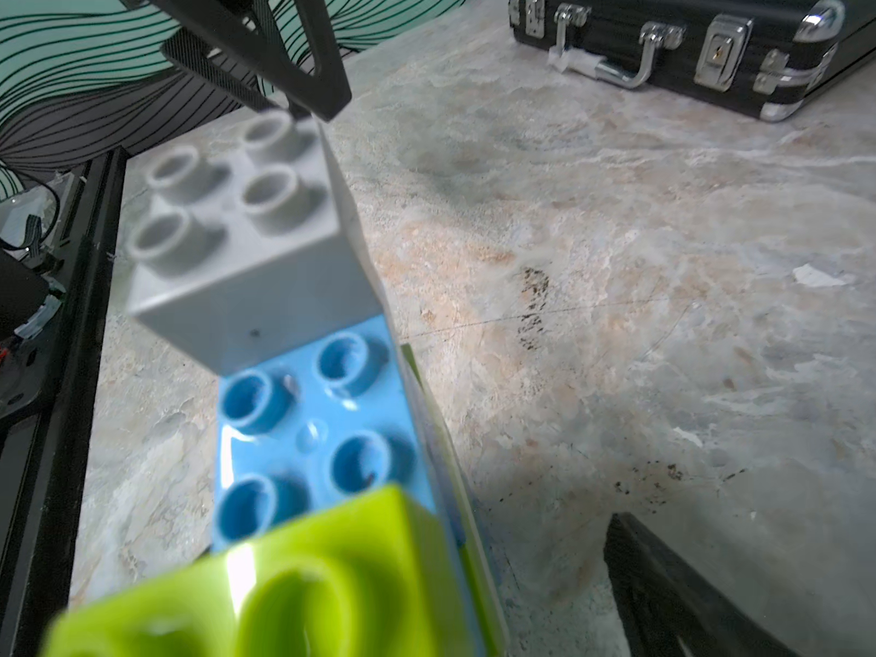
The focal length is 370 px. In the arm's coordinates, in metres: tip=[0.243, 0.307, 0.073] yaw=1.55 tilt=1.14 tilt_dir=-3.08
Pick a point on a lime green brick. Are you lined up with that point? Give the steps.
Lime green brick: at (257, 589)
Spot straight below the gripper: (431, 534)
Offset right in the image ≈ -0.005 m
Offset up in the image ≈ -0.016 m
Image right, in the arm's axes = (cos(yaw), sin(yaw)) = (cos(1.55), sin(1.55)) = (0.021, 1.000)
Image up, in the arm's axes = (-sin(yaw), cos(yaw)) = (-1.000, 0.021)
Move = offset right · image right + offset up · image up = -0.005 · (0.021, 1.000) + (-0.016) · (-1.000, 0.021) = (0.016, -0.005) m
New position = tip + move = (0.243, 0.307) + (0.016, -0.005) = (0.259, 0.302) m
Distance to move = √(0.016² + (-0.005)²) = 0.017 m
Lined up (within 0.02 m)? 0.017 < 0.02, so yes
